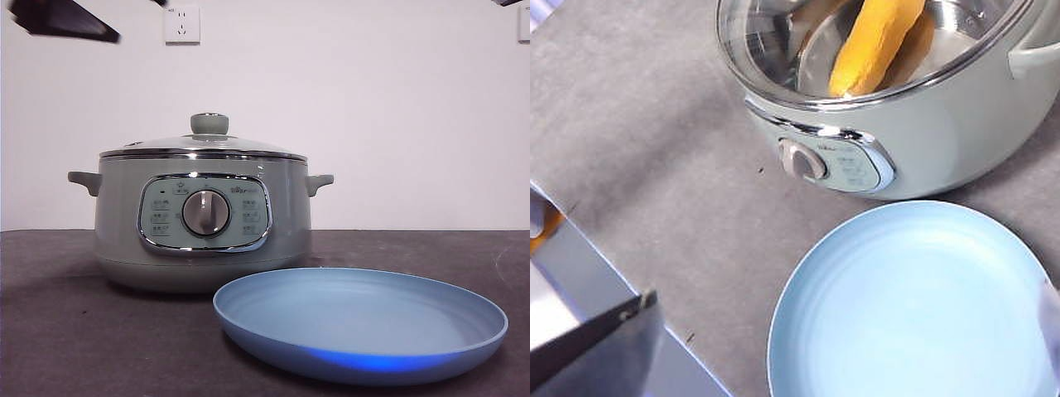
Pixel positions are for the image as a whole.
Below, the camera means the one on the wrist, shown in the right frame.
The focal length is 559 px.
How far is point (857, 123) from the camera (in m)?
0.349
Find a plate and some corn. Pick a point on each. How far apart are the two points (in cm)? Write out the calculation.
Plate: pixel (914, 341), depth ≈ 38.9 cm
Corn: pixel (878, 31), depth ≈ 42.2 cm
Gap across the image ≈ 22.6 cm
Depth gap = 42.2 − 38.9 = 3.3 cm
Total distance = √(gap across the image² + depth gap²) = √(22.6² + 3.3²) = 22.8 cm
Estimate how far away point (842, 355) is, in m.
0.402
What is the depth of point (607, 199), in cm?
56.9
